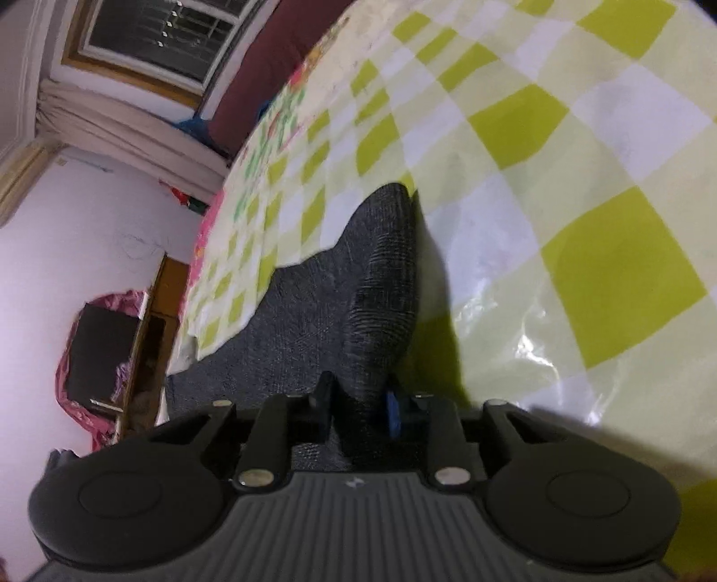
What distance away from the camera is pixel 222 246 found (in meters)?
0.747

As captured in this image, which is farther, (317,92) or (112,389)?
(112,389)

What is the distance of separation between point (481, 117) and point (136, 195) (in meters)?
2.777

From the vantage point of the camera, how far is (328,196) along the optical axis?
1.073 ft

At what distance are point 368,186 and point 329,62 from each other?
0.519 metres

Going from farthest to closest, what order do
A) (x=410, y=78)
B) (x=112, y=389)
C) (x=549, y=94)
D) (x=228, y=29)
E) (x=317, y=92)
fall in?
(x=228, y=29), (x=112, y=389), (x=317, y=92), (x=410, y=78), (x=549, y=94)

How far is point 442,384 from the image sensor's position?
14.5 centimetres

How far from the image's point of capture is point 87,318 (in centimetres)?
153.0

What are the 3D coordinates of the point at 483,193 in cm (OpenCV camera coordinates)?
(6.8, -5.7, 15.9)

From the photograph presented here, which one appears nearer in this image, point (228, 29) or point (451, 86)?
point (451, 86)

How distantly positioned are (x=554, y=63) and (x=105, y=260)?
251.8 centimetres

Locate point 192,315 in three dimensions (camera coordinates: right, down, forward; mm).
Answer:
(-380, 33, 718)

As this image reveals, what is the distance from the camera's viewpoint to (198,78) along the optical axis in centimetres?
191.3

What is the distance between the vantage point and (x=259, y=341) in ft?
0.847

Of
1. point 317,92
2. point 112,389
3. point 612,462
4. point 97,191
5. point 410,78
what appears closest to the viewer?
point 612,462

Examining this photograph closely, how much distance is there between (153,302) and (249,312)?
56.73 inches

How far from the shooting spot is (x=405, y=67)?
30.8cm

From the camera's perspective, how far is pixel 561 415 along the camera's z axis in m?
0.095

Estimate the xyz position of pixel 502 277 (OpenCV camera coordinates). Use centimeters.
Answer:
(6.5, -1.1, 13.7)

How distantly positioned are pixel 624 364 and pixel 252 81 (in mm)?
2294

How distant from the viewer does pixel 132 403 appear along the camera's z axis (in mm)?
1291

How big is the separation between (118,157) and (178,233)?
2.764 feet

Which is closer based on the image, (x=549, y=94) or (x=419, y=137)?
(x=549, y=94)
